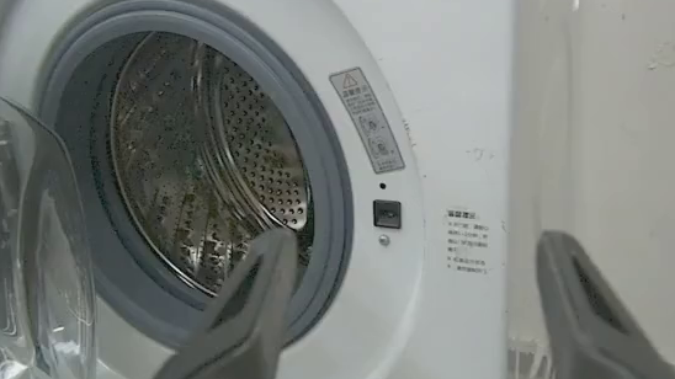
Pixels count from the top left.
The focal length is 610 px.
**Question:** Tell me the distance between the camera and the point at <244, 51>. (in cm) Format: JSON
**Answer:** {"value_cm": 47.8}

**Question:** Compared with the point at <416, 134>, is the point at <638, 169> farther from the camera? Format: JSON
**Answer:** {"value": true}

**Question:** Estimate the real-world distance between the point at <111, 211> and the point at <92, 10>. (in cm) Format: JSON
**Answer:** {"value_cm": 22.4}

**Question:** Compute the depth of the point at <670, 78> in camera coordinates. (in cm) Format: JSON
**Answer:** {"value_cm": 80.6}

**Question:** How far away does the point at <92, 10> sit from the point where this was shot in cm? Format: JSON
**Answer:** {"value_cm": 54.2}

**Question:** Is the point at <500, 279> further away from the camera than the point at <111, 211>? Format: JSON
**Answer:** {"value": false}

